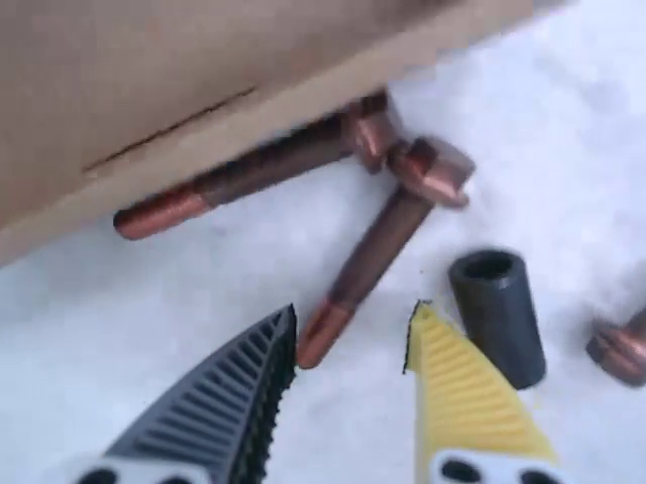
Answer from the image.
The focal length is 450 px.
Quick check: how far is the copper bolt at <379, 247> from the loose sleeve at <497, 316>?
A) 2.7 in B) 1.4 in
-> B)
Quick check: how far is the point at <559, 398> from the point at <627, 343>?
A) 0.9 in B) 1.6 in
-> B)
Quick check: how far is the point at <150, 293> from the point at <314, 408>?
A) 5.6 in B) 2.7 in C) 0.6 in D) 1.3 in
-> B)
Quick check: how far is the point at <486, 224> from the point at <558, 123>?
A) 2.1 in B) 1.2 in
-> B)
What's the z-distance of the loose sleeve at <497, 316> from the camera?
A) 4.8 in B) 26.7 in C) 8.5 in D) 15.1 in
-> A)
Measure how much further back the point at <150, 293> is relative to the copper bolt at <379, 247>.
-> 0.9 in
